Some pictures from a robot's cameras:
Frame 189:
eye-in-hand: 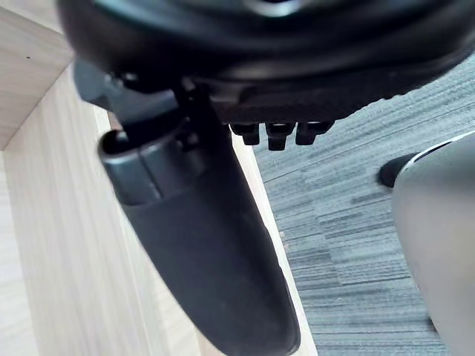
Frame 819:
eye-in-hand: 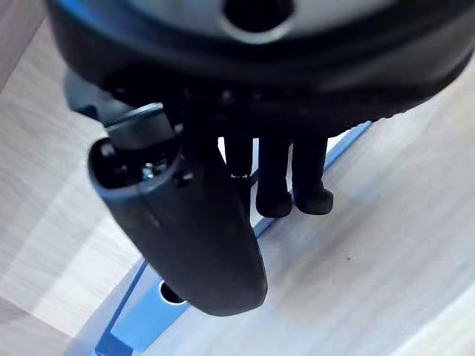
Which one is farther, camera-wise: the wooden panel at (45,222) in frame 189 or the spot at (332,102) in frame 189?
The wooden panel at (45,222) in frame 189, it's more distant.

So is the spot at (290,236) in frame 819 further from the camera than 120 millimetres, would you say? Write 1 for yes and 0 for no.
1

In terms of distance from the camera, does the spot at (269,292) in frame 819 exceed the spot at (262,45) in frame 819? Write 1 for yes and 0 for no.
1

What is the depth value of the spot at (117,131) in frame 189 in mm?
The depth is 53 millimetres.

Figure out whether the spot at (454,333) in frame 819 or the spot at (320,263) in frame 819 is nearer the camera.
It's the spot at (454,333) in frame 819.

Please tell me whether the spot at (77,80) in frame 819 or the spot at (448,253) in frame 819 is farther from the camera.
The more distant is the spot at (448,253) in frame 819.

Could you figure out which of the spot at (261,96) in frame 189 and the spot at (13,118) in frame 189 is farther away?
The spot at (13,118) in frame 189.

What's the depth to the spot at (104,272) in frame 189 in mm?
Somewhere near 290 millimetres.

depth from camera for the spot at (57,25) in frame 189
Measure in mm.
Somewhere near 258 millimetres.

